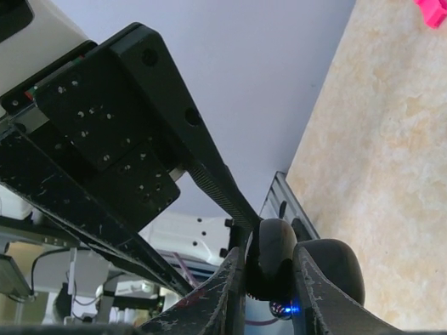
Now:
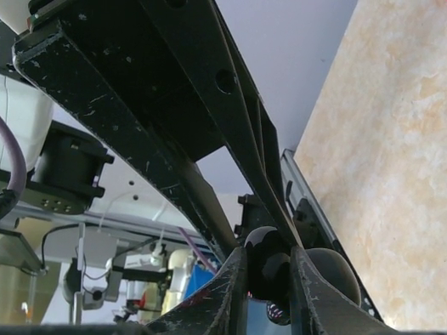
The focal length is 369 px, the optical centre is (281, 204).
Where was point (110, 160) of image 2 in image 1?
hidden
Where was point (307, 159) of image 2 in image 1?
[298, 180]
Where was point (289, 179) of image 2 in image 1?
[282, 200]
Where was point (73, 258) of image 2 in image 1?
[63, 283]
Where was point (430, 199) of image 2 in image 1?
[419, 212]
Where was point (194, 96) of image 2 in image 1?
moved
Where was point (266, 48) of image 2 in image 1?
[257, 74]
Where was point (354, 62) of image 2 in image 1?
[343, 86]
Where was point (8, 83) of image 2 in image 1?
hidden
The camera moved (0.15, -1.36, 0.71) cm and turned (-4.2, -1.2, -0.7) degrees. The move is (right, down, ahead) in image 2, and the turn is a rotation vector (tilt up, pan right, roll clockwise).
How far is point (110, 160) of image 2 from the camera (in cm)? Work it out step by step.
Match in image 1: hidden, so can't triangulate
Depth ≈ 45.7 cm
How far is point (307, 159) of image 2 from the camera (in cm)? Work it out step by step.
Match in image 1: (298, 180)
Lens distortion: small
Without the rotation = (298, 180) rotated by (4.2, 1.2, 0.7) degrees = (306, 153)
Parallax in y = 153 - 159 = -6 px, too small to triangulate
Depth ≈ 73.9 cm
